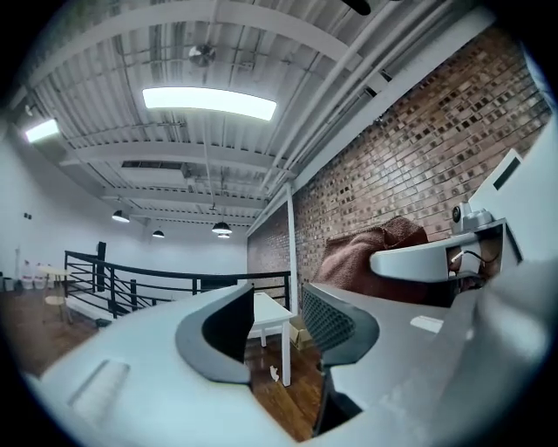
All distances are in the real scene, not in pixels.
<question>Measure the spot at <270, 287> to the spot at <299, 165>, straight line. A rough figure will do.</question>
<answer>approx. 2.3 meters</answer>
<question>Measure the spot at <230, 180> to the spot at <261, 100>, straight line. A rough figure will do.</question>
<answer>approx. 2.0 meters</answer>
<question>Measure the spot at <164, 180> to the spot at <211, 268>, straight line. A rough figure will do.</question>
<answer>approx. 4.1 meters</answer>
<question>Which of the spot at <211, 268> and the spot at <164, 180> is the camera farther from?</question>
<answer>the spot at <211, 268></answer>
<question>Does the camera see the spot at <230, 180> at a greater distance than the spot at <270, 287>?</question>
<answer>yes</answer>
